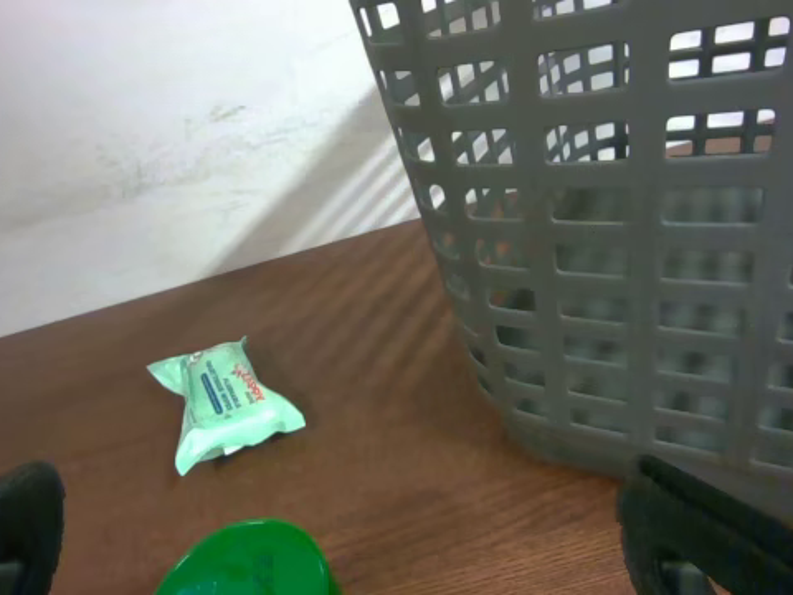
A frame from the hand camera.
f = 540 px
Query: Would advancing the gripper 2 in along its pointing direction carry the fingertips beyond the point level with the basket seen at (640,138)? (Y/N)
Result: N
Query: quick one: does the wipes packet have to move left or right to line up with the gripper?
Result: right
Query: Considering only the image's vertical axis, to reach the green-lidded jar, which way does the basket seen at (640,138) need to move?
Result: down
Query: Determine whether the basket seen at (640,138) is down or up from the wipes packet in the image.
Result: up
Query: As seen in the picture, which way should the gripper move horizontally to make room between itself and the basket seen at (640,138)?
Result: left
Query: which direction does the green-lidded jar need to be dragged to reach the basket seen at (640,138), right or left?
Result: right
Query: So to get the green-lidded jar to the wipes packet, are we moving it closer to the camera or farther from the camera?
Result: farther
